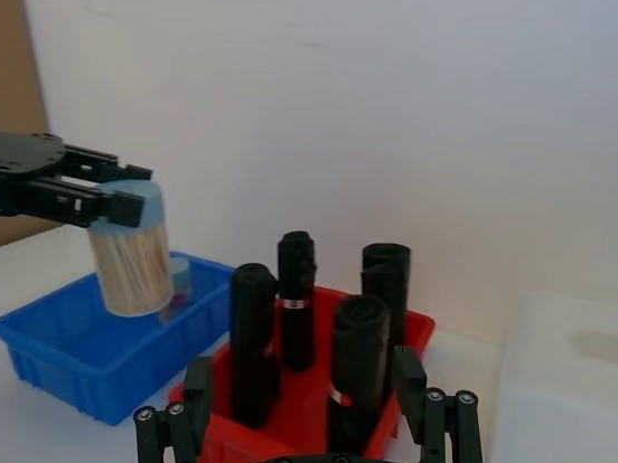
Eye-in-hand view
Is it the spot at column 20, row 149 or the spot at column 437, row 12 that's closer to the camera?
spot at column 20, row 149
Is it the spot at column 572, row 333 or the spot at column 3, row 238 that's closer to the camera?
spot at column 572, row 333
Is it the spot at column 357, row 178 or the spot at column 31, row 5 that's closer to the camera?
spot at column 357, row 178
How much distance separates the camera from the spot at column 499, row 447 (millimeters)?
414
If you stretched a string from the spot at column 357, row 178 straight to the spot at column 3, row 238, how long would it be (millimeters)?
689
